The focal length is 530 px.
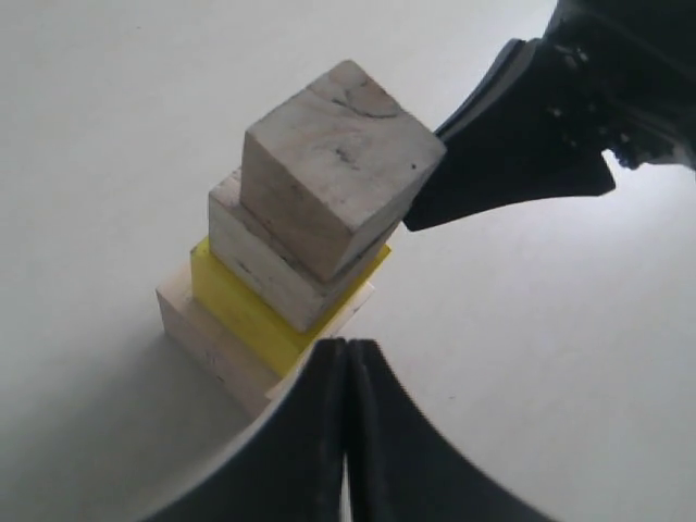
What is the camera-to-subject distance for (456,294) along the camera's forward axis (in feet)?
1.29

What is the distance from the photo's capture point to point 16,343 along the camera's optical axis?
12.20 inches

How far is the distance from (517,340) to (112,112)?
1.097 ft

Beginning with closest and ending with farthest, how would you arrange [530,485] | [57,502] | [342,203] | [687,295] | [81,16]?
[342,203]
[57,502]
[530,485]
[81,16]
[687,295]

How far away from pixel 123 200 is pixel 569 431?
1.116ft

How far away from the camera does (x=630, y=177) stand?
1.596ft

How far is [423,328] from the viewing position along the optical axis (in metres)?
0.38

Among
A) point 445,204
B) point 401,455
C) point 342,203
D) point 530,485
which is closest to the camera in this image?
point 401,455

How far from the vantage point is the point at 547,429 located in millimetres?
365

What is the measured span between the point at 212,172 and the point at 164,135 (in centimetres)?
4.4

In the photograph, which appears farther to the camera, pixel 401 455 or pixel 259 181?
pixel 259 181

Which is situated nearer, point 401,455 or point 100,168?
point 401,455

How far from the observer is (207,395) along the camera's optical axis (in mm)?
322

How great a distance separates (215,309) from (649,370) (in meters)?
0.33

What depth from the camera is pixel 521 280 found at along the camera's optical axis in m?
0.41

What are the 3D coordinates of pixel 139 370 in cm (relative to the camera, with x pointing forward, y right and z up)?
(31.9, -12.2, -7.9)

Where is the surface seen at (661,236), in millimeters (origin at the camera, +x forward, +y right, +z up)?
(466, 272, 0)

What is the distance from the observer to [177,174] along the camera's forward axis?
37.9 cm

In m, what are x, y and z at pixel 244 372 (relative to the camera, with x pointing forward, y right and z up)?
(0.256, -0.049, -0.065)

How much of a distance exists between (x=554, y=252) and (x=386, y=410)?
1.248ft

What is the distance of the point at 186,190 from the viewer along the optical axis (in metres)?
0.38

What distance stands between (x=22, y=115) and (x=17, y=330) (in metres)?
0.15

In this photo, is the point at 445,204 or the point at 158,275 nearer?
the point at 445,204
